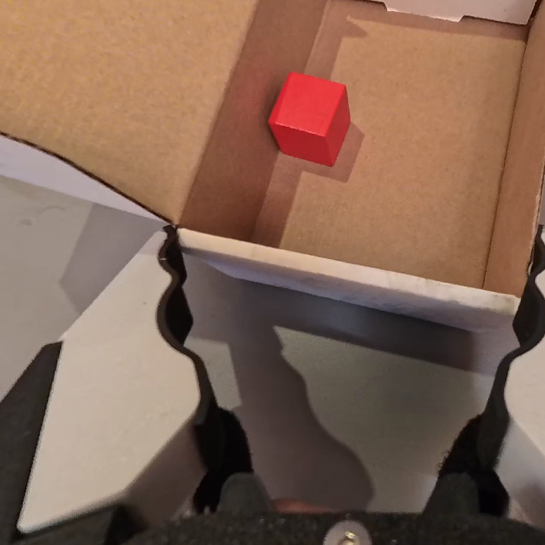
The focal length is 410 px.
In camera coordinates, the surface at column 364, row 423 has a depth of 155 millimetres.
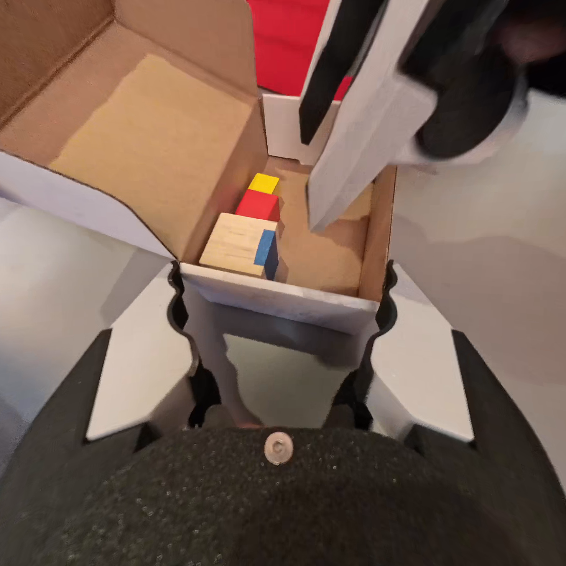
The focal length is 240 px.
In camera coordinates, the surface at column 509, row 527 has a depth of 43 millimetres.
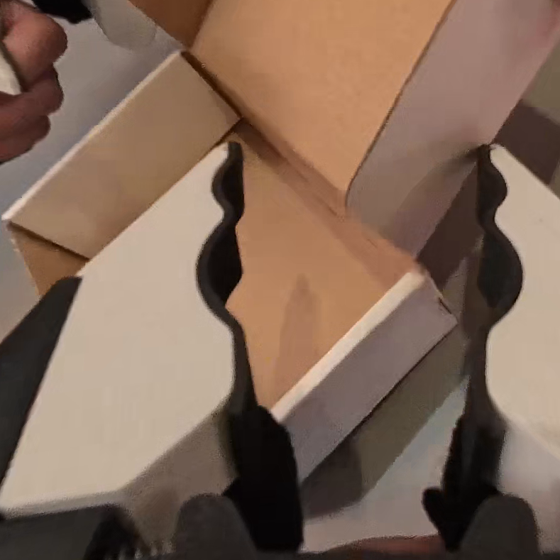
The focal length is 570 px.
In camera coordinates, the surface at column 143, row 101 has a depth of 241 millimetres.
